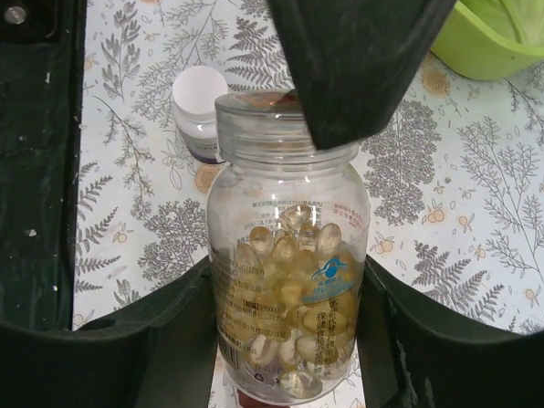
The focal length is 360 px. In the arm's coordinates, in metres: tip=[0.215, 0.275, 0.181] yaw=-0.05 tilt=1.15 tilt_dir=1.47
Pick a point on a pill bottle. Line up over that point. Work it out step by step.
Pill bottle: at (288, 205)
Spot straight below the gripper: (289, 258)
Offset right in the image: about -0.006 m
Offset up in the image: about 0.005 m
Image right, in the arm's axes = (cos(yaw), sin(yaw)) = (cos(-0.05), sin(-0.05)) = (0.999, -0.050)
Image up, in the arm's axes = (-sin(yaw), cos(yaw)) = (0.050, 0.999)
Move = offset right * image right + offset up * image up = -0.006 * (0.999, -0.050) + 0.005 * (0.050, 0.999) = (-0.006, 0.005) m
Goal = tip + move = (0.215, 0.275) + (-0.006, 0.005) = (0.209, 0.280) m
Length of the move = sqrt((-0.006)^2 + 0.005^2) = 0.008 m
Already lined up (within 0.02 m)? 0.008 < 0.02, so yes
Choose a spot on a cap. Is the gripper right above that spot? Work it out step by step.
Cap: at (199, 84)
Spot straight below the gripper: (289, 258)
Offset right in the image: about -0.058 m
Offset up in the image: about 0.132 m
Image right, in the arm's axes = (cos(yaw), sin(yaw)) = (cos(-0.05), sin(-0.05)) = (0.999, -0.050)
Image up, in the arm's axes = (-sin(yaw), cos(yaw)) = (0.050, 0.999)
Move = offset right * image right + offset up * image up = -0.058 * (0.999, -0.050) + 0.132 * (0.050, 0.999) = (-0.051, 0.135) m
Goal = tip + move = (0.215, 0.275) + (-0.051, 0.135) = (0.164, 0.410) m
Length of the move = sqrt((-0.051)^2 + 0.135^2) = 0.144 m
Lined up (within 0.02 m)? 0.144 >= 0.02, so no
